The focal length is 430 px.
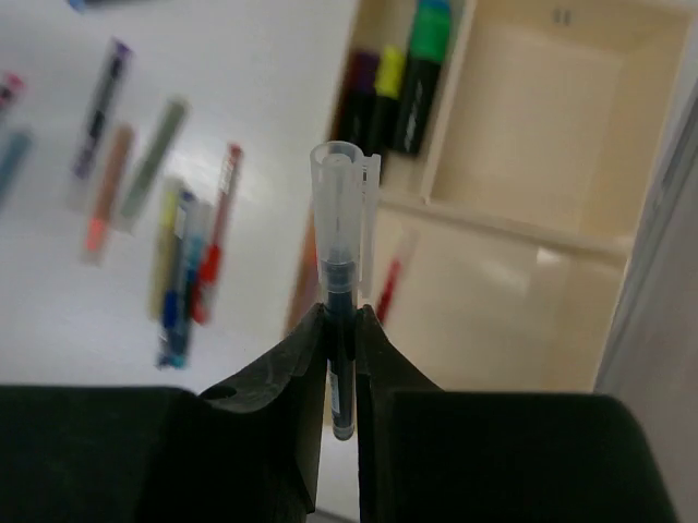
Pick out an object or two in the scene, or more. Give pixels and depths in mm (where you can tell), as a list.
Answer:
- clear cap [341, 250]
- red pen [392, 284]: 357 mm

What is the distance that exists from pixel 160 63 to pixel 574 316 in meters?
0.39

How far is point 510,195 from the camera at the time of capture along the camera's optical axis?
14.05 inches

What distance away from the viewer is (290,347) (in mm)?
103

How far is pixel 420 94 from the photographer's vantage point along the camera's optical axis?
32.2cm

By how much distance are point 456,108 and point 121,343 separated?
0.34 m

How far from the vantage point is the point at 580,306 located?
0.34 m

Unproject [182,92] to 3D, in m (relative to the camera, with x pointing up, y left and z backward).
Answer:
(0.136, 0.143, -0.346)

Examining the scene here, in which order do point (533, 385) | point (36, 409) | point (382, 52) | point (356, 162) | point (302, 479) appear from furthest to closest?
point (533, 385)
point (382, 52)
point (356, 162)
point (302, 479)
point (36, 409)

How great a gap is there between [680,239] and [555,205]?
0.15 metres

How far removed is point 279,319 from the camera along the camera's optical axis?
1.189ft

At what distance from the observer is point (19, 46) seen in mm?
339

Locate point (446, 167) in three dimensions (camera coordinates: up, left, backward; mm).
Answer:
(75, -73, -353)

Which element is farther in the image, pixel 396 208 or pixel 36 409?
pixel 396 208

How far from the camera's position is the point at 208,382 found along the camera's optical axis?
1.195ft

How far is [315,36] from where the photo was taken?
347 millimetres

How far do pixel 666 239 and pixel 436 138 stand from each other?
28.4 centimetres

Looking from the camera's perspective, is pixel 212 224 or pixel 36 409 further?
pixel 212 224
